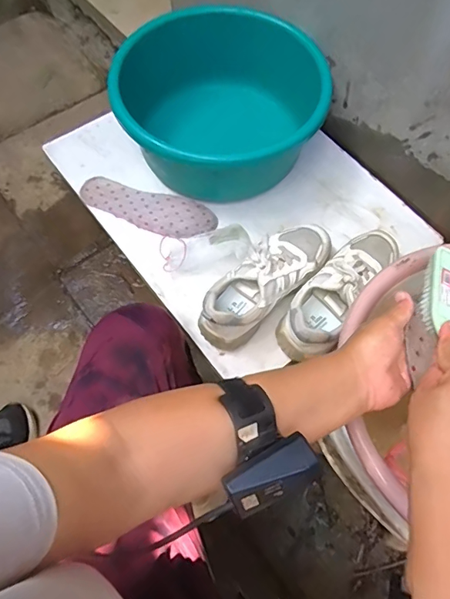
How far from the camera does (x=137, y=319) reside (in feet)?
1.88

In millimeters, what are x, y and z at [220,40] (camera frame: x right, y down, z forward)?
(-7, -457, 793)

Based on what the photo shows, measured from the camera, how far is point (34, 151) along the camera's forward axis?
4.358ft

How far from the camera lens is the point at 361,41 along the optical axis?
27.21 inches

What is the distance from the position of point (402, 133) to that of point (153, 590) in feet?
2.33

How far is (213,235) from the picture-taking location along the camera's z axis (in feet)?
2.49

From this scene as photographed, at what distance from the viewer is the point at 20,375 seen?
1.05m

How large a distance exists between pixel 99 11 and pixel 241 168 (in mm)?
1182

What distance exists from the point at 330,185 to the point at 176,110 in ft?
1.08

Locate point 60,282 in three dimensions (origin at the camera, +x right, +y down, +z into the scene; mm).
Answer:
(-409, -42, 1146)

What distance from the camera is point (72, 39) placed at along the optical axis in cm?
153.5

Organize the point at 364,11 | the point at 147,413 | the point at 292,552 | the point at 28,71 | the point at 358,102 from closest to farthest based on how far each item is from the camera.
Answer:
the point at 147,413 < the point at 364,11 < the point at 358,102 < the point at 292,552 < the point at 28,71

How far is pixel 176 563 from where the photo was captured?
18.69 inches

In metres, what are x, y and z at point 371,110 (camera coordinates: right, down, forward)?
(0.245, -0.316, 0.747)

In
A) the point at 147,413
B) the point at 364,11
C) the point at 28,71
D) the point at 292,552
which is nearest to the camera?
the point at 147,413

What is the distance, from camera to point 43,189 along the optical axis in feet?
4.17

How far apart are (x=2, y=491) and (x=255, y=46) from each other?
80.7 centimetres

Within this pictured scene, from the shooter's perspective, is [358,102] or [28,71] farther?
[28,71]

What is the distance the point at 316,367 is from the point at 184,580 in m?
0.26

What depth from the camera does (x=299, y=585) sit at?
0.89 m

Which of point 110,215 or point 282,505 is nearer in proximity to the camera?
point 110,215

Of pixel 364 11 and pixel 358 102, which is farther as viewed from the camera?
pixel 358 102

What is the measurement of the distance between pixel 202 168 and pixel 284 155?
131 millimetres
